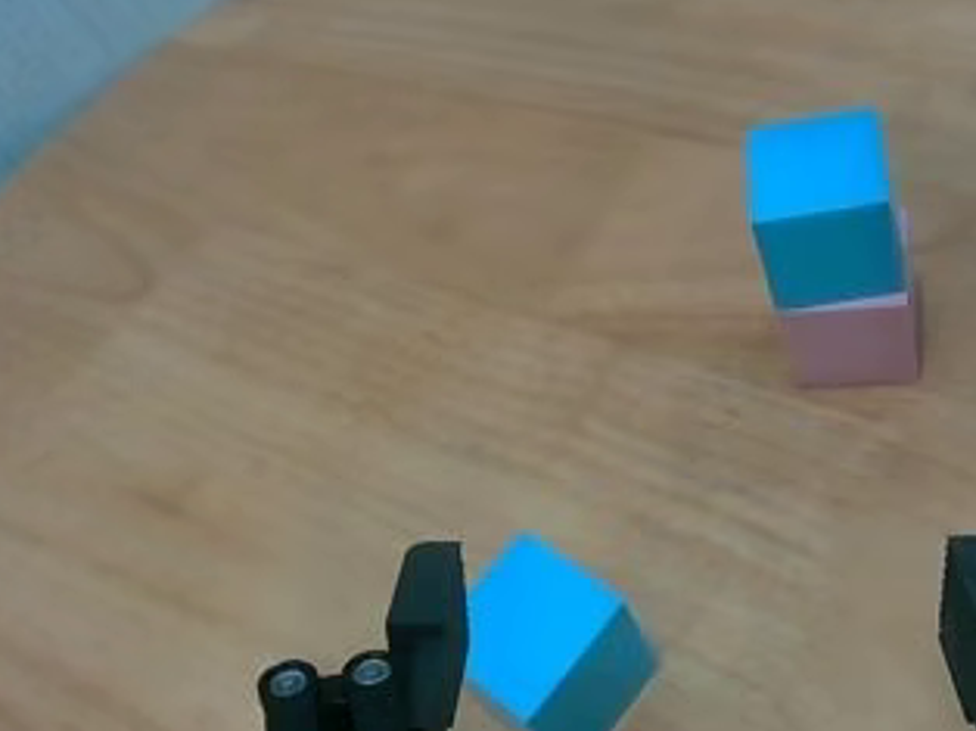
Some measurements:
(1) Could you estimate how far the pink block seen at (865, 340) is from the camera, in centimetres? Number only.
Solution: 28.2
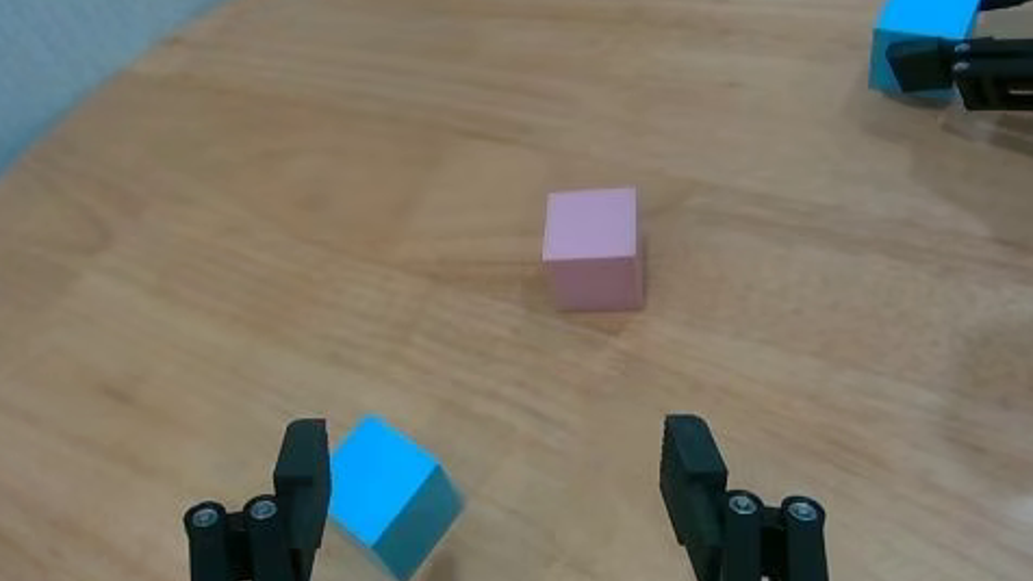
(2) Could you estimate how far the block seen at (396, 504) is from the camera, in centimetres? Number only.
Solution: 23.5
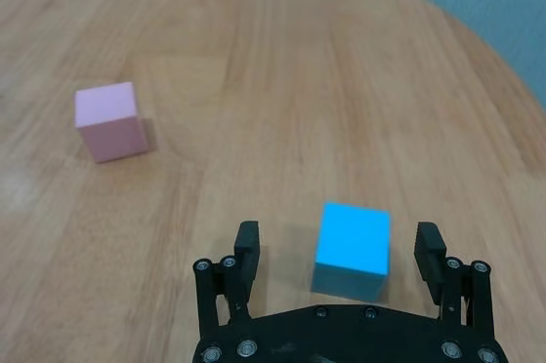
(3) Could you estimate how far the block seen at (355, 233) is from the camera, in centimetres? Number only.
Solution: 16.6
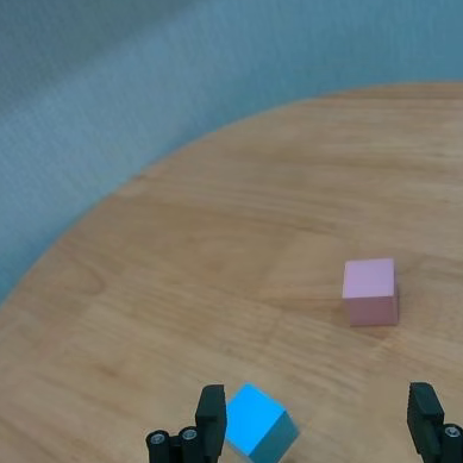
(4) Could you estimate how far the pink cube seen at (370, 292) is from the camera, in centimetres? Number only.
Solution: 27.7
